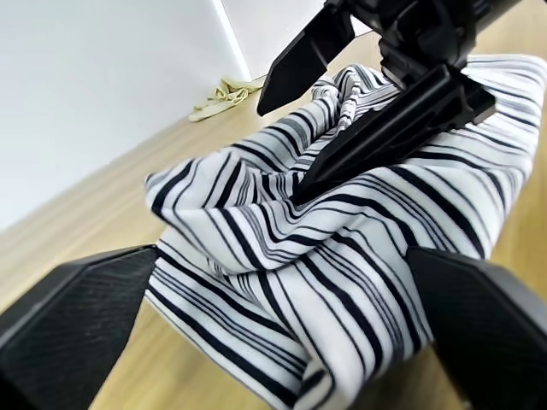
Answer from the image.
For the cloth seen at (282, 257) and the spot at (170, 44), whose distance to the camera is larger?
spot at (170, 44)
Estimate the real-world distance between the white wall seen at (103, 77) and the cloth seen at (282, 257). Answer in centimeters. A rough figure will do. Number only.
77
distance camera the white wall seen at (103, 77)
Answer in centimeters. A rough figure will do. Number only.
63
Quick one: depth of the spot at (516, 71)? Answer in centimeters. A rough figure will do. Number only.
18
please estimate depth for the spot at (42, 118)
Answer in centimeters. A rough figure will do. Number only.
56
Between the spot at (79, 275) and the spot at (428, 168), what's closest to the camera?
spot at (79, 275)
